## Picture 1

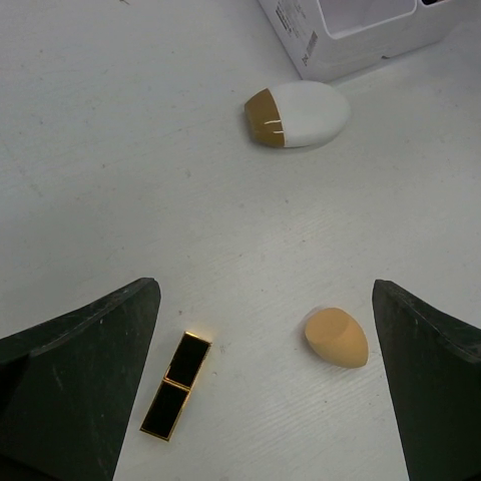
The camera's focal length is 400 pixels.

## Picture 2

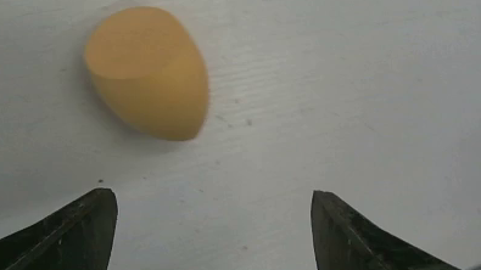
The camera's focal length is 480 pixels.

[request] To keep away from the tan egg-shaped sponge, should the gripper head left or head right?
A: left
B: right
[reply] B
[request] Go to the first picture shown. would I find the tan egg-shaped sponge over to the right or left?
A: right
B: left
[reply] A
